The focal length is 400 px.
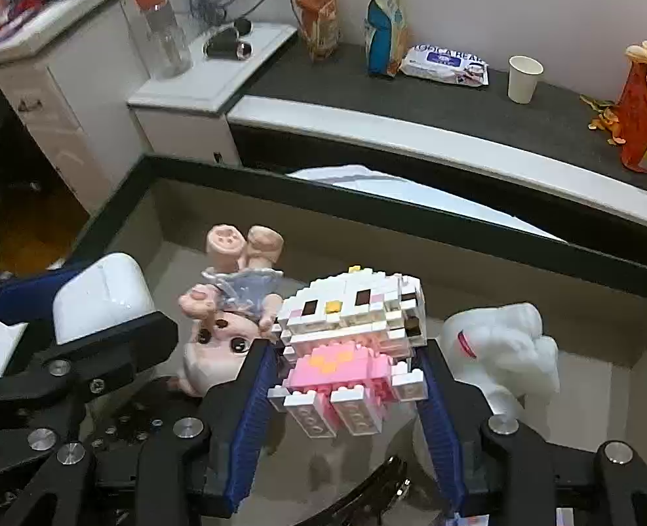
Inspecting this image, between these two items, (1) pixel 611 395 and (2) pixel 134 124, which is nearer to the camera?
(1) pixel 611 395

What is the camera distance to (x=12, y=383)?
8.2 centimetres

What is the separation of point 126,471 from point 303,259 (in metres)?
0.150

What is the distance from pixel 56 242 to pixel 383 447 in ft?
4.891

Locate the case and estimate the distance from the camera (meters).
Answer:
(104,300), 0.127 meters

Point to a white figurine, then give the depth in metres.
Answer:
(501, 345), 0.129 metres

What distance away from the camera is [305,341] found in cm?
10.6

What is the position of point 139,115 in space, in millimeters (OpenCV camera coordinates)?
(-467, -366, 893)

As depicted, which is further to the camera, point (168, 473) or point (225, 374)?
point (225, 374)

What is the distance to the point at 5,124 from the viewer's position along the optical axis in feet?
3.661

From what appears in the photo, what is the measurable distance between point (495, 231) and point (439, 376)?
0.081 meters

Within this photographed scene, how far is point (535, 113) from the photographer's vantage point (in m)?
0.724

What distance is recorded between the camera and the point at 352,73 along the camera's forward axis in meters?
0.842

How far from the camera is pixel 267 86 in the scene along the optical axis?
856 millimetres

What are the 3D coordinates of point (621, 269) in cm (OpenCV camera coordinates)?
(12.5, 0.4, 13.7)

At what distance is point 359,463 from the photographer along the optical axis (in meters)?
0.158

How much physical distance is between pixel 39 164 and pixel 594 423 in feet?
6.338

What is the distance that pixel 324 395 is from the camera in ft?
0.318

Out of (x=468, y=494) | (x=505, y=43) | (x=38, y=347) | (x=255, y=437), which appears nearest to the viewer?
(x=468, y=494)
